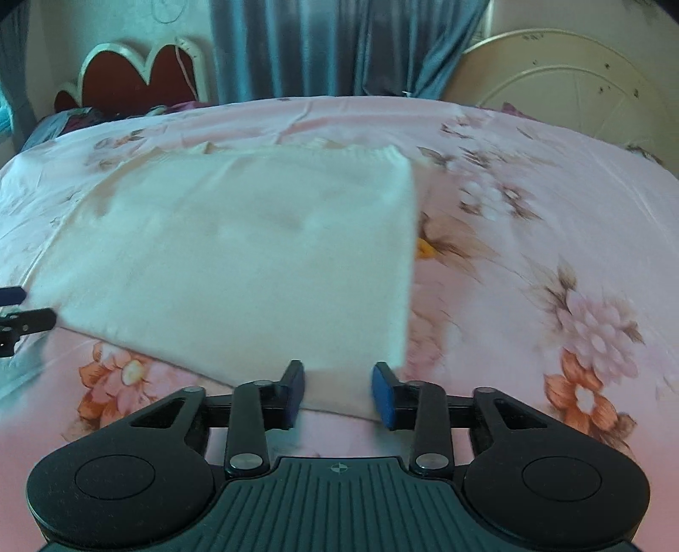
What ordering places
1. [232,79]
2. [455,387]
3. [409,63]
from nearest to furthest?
[455,387], [409,63], [232,79]

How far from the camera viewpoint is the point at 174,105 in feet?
4.653

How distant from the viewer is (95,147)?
1.375ft

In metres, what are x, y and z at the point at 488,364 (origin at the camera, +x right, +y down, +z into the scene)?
(0.086, 0.042, 0.167)

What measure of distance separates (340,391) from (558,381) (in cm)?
13.3

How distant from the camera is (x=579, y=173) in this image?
13.46 inches

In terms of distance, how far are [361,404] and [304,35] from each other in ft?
5.401

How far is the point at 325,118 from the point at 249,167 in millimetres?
183

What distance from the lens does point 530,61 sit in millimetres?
1035

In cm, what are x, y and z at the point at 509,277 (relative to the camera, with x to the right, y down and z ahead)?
(12.8, -1.2, 21.5)

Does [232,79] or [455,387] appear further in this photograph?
[232,79]

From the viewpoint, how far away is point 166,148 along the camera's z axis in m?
0.378

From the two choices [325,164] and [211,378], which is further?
[325,164]

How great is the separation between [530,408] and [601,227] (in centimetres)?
32.3

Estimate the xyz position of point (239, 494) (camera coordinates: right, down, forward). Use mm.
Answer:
(-18, 36, 47)

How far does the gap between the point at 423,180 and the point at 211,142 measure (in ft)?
0.975

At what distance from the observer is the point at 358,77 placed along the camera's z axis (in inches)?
50.04

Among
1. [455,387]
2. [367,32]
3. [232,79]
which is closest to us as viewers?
[455,387]

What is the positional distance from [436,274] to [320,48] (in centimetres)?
152.6

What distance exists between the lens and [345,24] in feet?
3.492

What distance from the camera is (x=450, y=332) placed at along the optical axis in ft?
0.604

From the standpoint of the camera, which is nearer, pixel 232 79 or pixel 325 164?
pixel 325 164

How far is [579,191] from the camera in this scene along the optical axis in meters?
0.307
